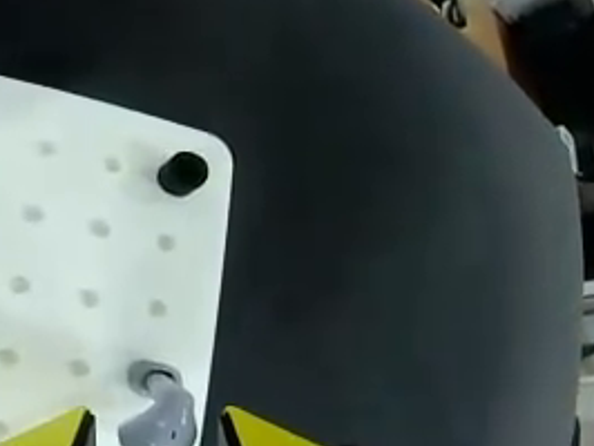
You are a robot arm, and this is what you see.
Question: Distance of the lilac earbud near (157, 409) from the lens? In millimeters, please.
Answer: Maybe 96 mm.

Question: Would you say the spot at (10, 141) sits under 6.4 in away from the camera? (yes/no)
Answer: yes

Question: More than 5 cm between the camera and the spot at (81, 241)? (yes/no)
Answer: yes

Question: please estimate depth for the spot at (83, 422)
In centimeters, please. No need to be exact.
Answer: Somewhere near 9 cm.

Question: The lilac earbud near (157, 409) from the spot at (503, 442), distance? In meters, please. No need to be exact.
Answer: Roughly 0.24 m in a straight line.

